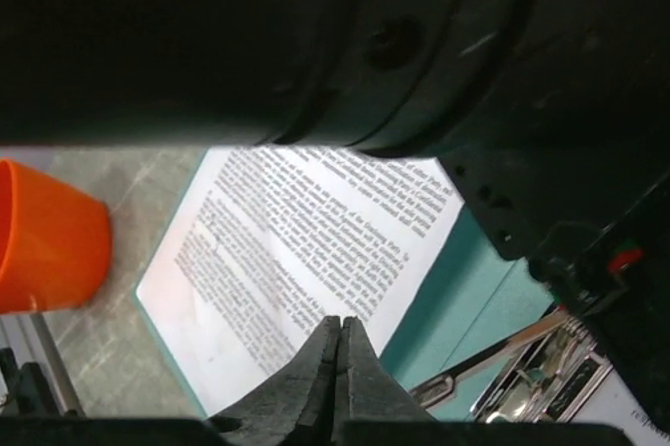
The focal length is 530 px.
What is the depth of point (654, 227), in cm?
9.8
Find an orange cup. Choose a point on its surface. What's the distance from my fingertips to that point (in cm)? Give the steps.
Where the fingertips would meet: pixel (341, 330), depth ≈ 14.9 cm
Orange cup: pixel (35, 235), depth ≈ 35.8 cm
Ahead = object depth - fingertip depth = 35.8 - 14.9 = 20.9 cm
Right of the fingertips ≈ -21.9 cm
Down from the fingertips ≈ -3.9 cm
Total distance = √(ahead² + right² + down²) = √(20.9² + (-21.9)² + (-3.9)²) = 30.5 cm
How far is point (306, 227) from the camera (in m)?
0.276
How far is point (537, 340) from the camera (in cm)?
18.5
